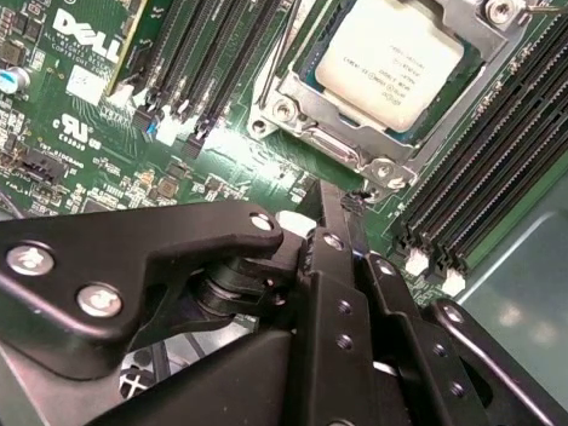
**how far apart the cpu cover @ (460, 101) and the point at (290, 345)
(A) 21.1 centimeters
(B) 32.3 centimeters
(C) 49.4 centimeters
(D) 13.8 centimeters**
(D)

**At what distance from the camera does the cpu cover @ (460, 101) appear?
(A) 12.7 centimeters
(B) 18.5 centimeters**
(B)

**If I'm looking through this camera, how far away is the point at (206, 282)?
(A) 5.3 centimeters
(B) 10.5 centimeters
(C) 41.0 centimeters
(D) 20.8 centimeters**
(B)

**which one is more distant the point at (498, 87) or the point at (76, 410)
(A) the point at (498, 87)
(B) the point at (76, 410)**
(A)

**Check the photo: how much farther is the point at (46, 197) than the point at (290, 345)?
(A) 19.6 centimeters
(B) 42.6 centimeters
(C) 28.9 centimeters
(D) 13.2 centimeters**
(D)

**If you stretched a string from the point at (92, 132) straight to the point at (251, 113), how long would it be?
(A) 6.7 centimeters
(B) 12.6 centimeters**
(A)

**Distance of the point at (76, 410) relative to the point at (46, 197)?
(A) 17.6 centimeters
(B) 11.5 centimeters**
(A)

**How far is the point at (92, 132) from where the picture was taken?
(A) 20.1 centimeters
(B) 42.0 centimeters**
(A)

